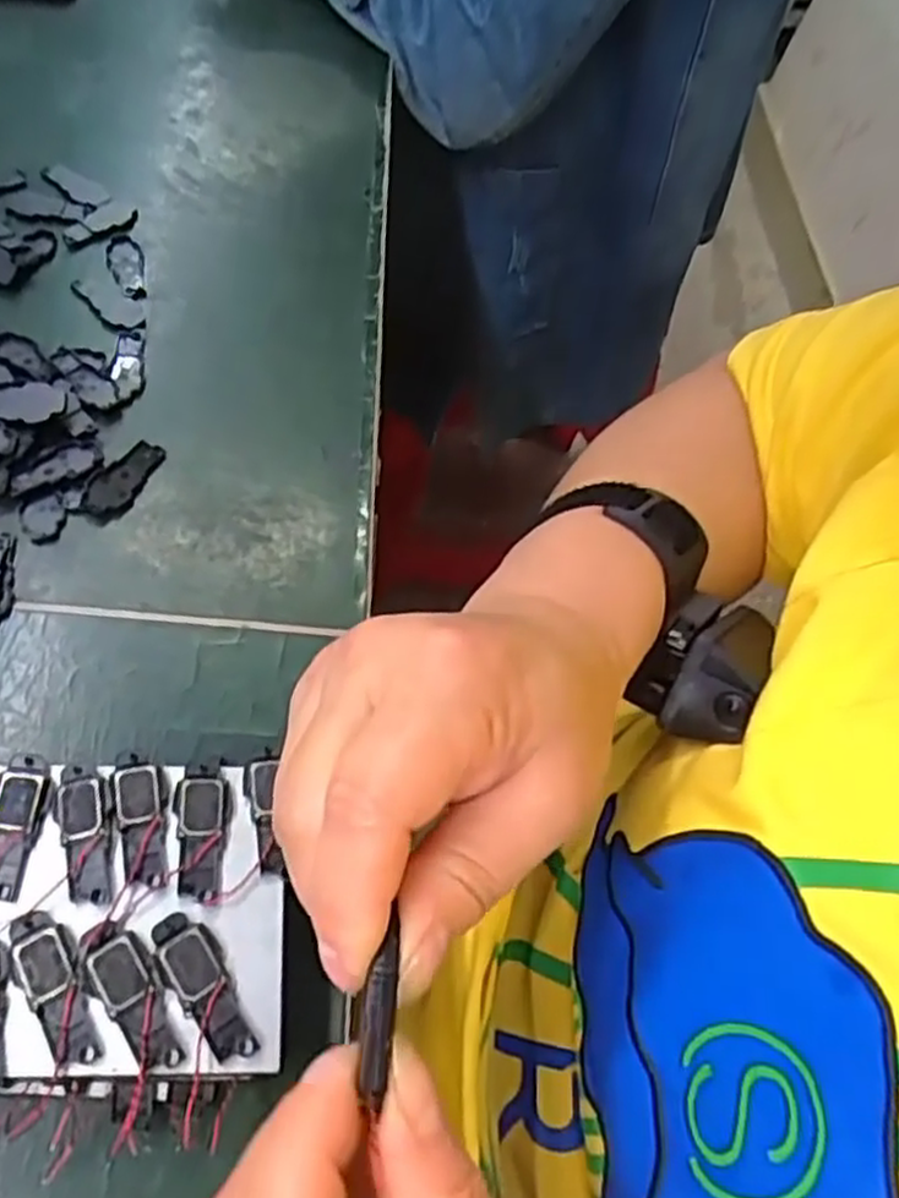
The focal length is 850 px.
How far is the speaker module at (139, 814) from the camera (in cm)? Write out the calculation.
Opposite edges: (136, 757), (143, 885)
Real size ~ 3.6 cm
Size in the image = sqrt((143 - 136)**2 + (885 - 757)**2) = 128 px
Depth = focal length * real size / size in the image = 850 * 3.6 / 128 = 23.9 cm
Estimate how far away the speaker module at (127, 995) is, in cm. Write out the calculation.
Opposite edges: (103, 923), (154, 1067)
Real size ~ 3.9 cm
Size in the image = sqrt((154 - 103)**2 + (1067 - 923)**2) = 153 px
Depth = focal length * real size / size in the image = 850 * 3.9 / 153 = 21.7 cm
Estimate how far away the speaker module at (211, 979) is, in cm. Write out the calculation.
Opposite edges: (172, 914), (230, 1058)
Real size ~ 4.1 cm
Size in the image = sqrt((230 - 172)**2 + (1058 - 914)**2) = 155 px
Depth = focal length * real size / size in the image = 850 * 4.1 / 155 = 22.5 cm
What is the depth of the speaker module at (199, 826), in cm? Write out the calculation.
Opposite edges: (202, 765), (202, 902)
Real size ~ 3.9 cm
Size in the image = 902 - 765 = 137 px
Depth = focal length * real size / size in the image = 850 * 3.9 / 137 = 24.2 cm
